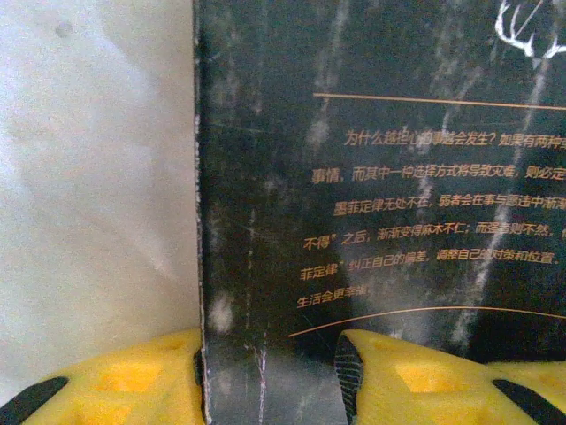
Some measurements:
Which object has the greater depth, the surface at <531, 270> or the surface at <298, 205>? the surface at <531, 270>
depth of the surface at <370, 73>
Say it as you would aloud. sixty-three millimetres
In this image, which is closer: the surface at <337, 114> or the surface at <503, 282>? the surface at <337, 114>
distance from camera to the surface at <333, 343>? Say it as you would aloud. eighty-nine millimetres
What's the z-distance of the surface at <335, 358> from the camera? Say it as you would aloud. ninety-one millimetres
